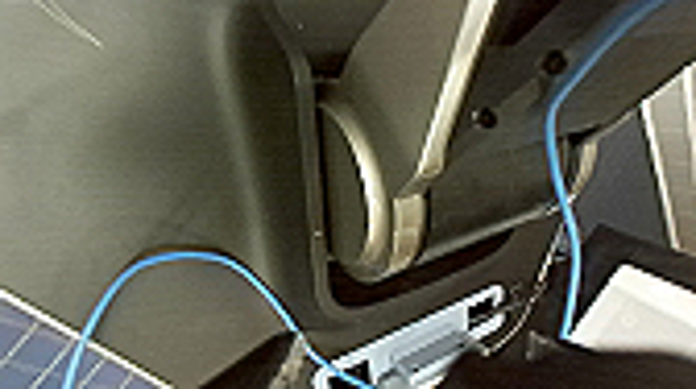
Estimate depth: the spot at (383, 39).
6.7 inches.

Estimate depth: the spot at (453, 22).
5.6 inches.

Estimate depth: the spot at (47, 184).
7.4 inches.

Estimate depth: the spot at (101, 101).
7.6 inches.

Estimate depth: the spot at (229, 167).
9.0 inches.

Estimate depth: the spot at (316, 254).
9.4 inches.

